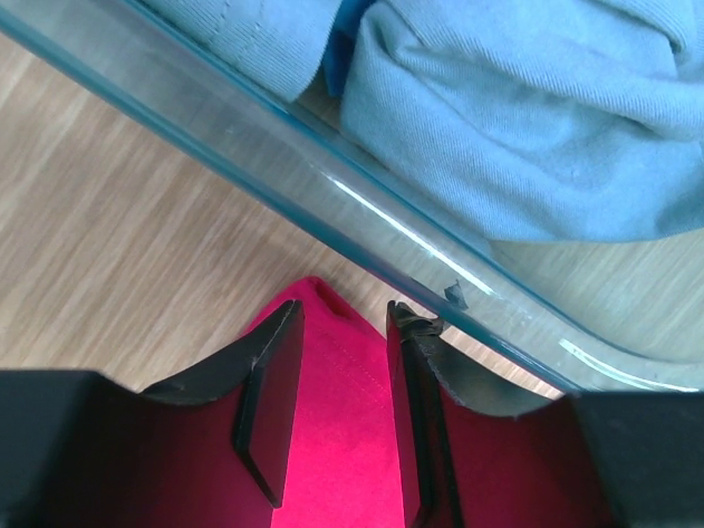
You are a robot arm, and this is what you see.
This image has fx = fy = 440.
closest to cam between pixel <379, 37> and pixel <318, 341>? Pixel <379, 37>
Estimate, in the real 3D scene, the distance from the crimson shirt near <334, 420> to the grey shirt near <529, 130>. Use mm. 132 mm
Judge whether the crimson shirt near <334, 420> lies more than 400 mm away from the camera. No
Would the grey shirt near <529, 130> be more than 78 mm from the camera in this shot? Yes
